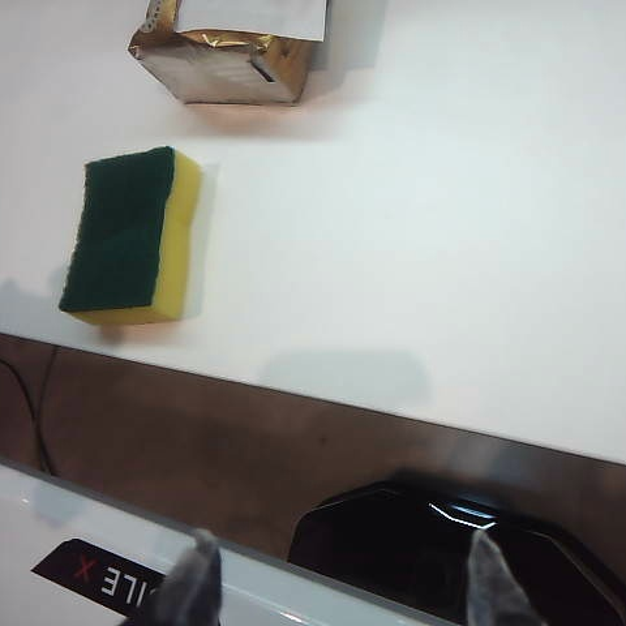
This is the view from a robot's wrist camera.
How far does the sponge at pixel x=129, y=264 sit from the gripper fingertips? 30.7 centimeters
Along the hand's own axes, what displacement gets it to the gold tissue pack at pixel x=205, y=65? 11.5 centimeters to the left, then 2.1 centimeters up, then 31.5 centimeters forward
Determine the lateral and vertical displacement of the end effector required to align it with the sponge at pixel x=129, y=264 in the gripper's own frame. 15.8 centimeters to the left, then 7.9 centimeters down
